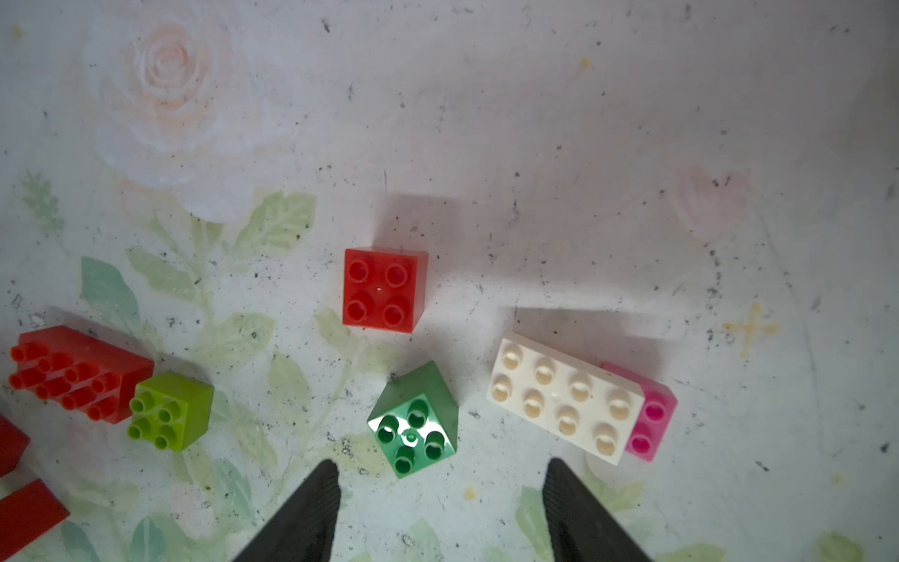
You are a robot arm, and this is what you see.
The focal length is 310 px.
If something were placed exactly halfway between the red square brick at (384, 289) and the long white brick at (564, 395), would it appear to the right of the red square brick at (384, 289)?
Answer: yes
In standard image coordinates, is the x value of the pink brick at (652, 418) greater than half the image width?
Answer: yes
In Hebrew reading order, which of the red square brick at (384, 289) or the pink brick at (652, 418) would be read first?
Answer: the pink brick
